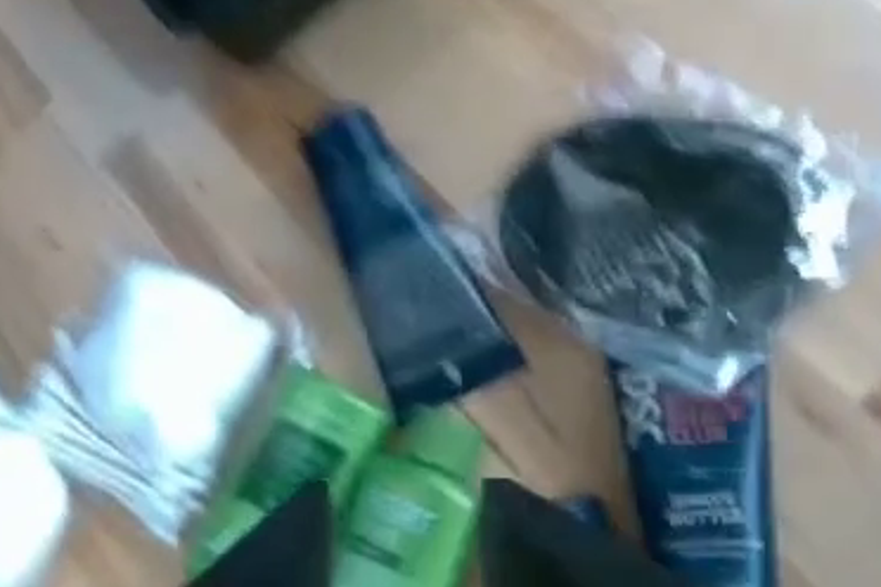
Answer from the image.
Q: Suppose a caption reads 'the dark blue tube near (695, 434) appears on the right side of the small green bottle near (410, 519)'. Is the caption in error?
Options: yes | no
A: no
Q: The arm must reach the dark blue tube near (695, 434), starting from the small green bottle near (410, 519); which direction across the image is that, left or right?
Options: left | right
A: right
